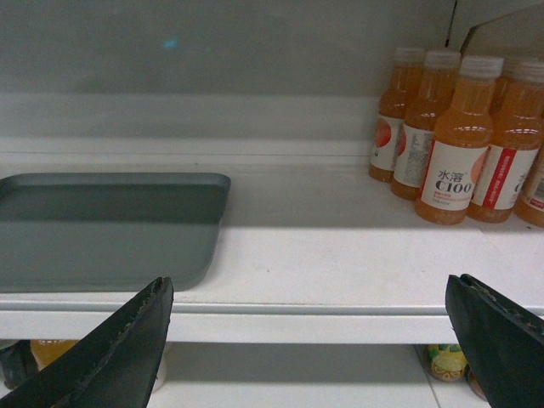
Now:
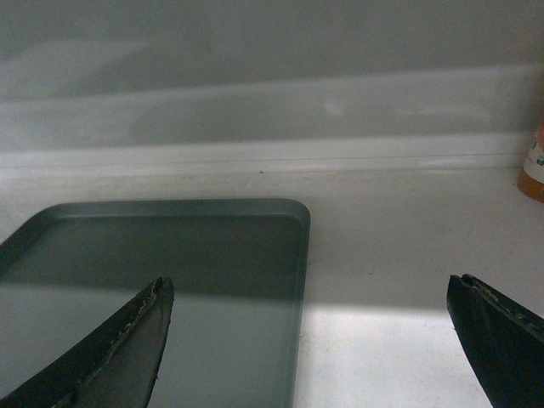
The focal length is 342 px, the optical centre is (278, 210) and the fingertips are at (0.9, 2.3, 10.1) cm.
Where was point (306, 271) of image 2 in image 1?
[224, 211]
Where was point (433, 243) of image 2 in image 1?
[310, 198]
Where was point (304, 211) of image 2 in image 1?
[226, 180]
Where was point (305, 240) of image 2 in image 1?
[225, 195]
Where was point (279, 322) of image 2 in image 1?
[202, 236]
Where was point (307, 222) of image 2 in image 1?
[228, 185]
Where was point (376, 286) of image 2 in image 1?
[272, 219]
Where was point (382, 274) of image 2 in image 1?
[277, 214]
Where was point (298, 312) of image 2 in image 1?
[217, 228]
